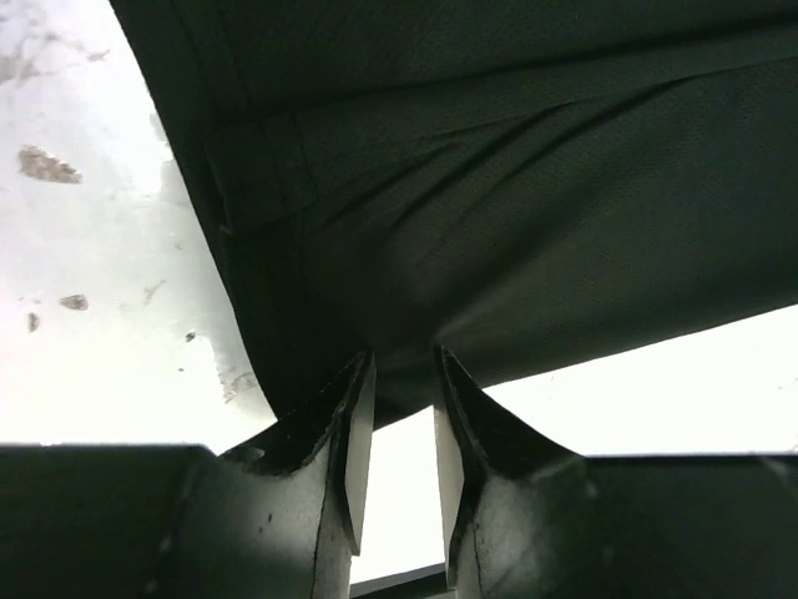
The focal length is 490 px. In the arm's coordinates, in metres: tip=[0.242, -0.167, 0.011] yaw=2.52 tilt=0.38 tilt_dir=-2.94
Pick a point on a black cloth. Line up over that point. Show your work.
Black cloth: pixel (499, 187)
Going straight down, the gripper lands at: (399, 360)
Error right in the image ≈ 0.029 m
Error up in the image ≈ 0.051 m
Image right, in the arm's axes = (cos(yaw), sin(yaw)) = (cos(2.52), sin(2.52)) = (-0.813, 0.582)
Image up, in the arm's axes = (-sin(yaw), cos(yaw)) = (-0.582, -0.813)
Move = error right × image right + error up × image up = 0.029 × (-0.813, 0.582) + 0.051 × (-0.582, -0.813) = (-0.053, -0.025) m
Goal = tip + move = (0.242, -0.167) + (-0.053, -0.025) = (0.189, -0.192) m
Length of the move = √((-0.053)² + (-0.025)²) = 0.059 m
Lined up before moving (within 0.02 m)? 0.059 ≥ 0.02, so no
